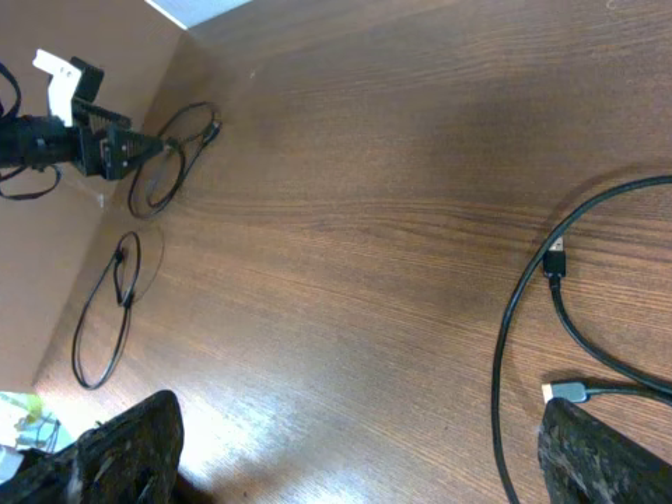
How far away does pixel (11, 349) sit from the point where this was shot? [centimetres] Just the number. 88.8
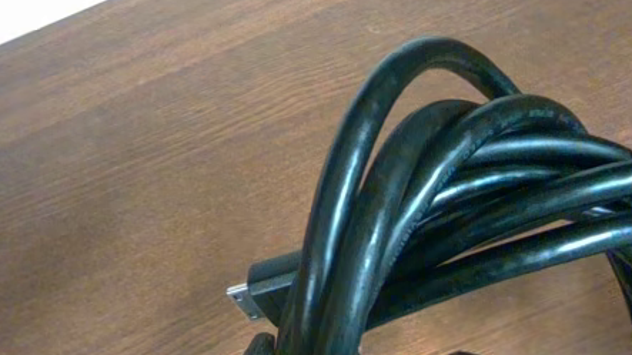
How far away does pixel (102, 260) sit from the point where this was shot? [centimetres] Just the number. 39.1
